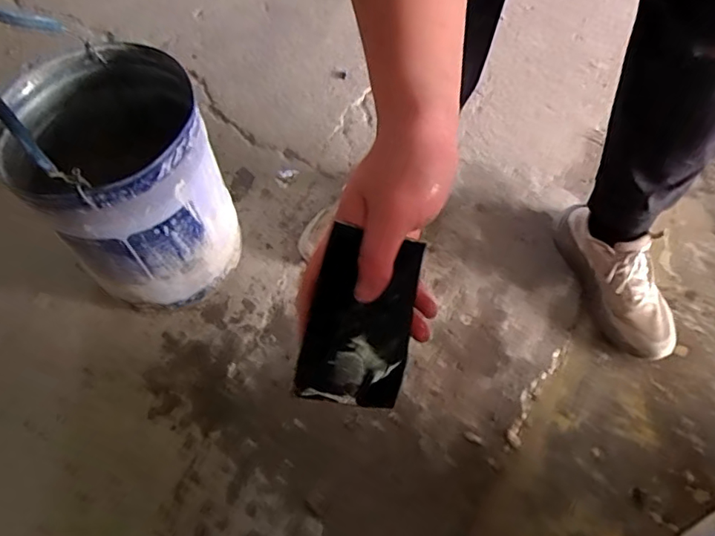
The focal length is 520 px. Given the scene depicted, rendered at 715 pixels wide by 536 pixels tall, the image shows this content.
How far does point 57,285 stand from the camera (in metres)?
1.277

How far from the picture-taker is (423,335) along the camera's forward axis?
1.189 ft

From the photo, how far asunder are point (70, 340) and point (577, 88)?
115.1 cm

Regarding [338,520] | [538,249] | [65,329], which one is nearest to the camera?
[338,520]

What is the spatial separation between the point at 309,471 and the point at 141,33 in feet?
3.642

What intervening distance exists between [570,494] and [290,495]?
16.01 inches

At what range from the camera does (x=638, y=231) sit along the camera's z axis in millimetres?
836

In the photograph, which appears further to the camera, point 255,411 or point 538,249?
point 538,249

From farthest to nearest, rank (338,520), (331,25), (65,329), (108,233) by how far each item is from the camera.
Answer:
(331,25) → (65,329) → (338,520) → (108,233)

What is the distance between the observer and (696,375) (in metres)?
0.871

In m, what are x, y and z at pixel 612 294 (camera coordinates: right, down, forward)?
(0.410, 0.042, 0.875)

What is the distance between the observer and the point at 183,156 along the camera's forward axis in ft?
2.171

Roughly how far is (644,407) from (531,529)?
10.69 inches

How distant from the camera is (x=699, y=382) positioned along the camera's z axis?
2.837 feet

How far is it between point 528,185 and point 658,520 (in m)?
0.596

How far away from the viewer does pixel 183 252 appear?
2.537 feet

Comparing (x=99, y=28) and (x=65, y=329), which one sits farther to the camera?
(x=99, y=28)

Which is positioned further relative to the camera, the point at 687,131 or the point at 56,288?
the point at 56,288

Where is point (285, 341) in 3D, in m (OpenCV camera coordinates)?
(-0.124, 0.122, 0.881)

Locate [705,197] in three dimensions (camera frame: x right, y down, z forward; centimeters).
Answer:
(66.5, -13.8, 103.8)

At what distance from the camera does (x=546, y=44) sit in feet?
4.135

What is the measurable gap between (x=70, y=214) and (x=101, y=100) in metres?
0.226

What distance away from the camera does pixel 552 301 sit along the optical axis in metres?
0.932
